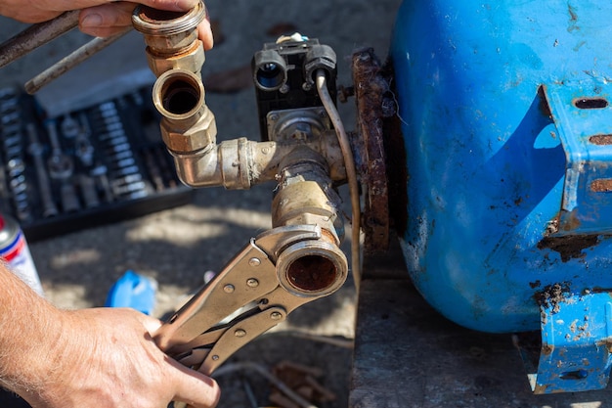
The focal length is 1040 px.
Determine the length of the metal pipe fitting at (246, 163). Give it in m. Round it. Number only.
0.11
